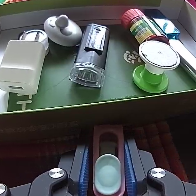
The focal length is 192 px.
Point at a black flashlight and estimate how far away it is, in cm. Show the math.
Pixel: (90, 55)
Edge pixels: (77, 52), (106, 58)
Size in pixels = √((106 - 77)² + (58 - 52)²) = 30 px
Physical size ≈ 2.4 cm
Depth = focal length × physical size / size in pixels = 192 × 2.4 / 30 = 15.4 cm
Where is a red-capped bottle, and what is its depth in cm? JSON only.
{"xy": [140, 26], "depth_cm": 17.5}
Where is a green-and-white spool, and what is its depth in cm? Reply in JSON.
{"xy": [154, 65], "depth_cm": 13.6}
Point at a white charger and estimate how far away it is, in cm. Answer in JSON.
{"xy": [21, 65], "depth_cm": 13.7}
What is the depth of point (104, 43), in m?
0.17
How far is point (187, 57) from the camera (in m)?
0.18
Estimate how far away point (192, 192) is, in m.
0.07
